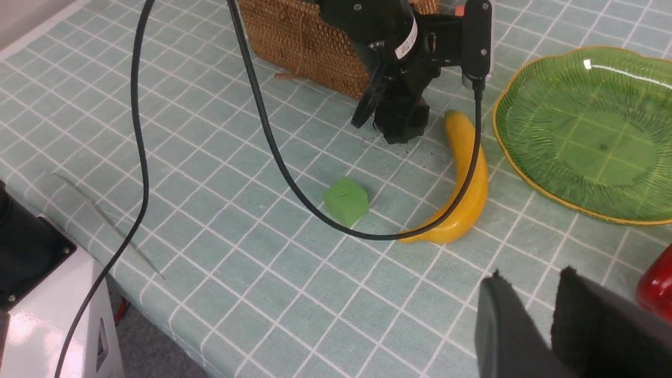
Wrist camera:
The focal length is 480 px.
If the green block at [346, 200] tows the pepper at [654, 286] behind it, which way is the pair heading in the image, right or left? Left.
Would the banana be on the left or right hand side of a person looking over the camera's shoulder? Right.
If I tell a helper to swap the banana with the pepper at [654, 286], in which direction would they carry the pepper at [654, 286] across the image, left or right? Left.
